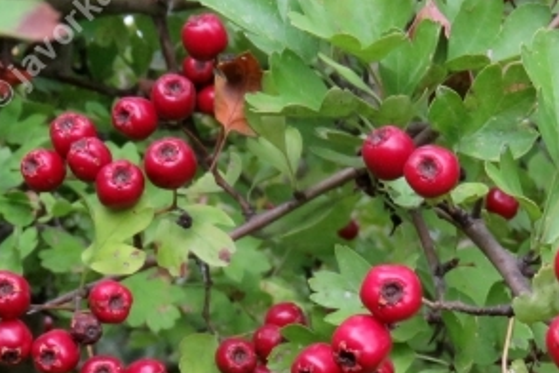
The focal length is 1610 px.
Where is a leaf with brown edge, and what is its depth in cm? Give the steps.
Pixel: (236, 92)
Edge pixels: (227, 134), (242, 54)
Size in the image = √((242 - 227)² + (134 - 54)²) = 81 px
True size ≈ 1.4 cm
Distance = focal length × true size / size in the image = 1610 × 1.4 / 81 = 27.8 cm
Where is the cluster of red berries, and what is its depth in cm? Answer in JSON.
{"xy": [71, 339], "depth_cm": 28.2}
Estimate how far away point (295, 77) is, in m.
0.251
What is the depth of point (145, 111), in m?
0.285
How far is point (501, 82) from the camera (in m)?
0.247
